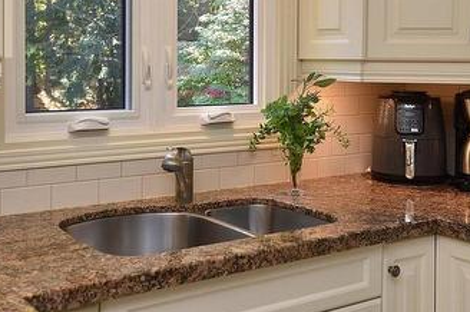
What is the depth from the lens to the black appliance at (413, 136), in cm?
229.5
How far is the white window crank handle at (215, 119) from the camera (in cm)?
222.7
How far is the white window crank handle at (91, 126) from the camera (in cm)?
198.0
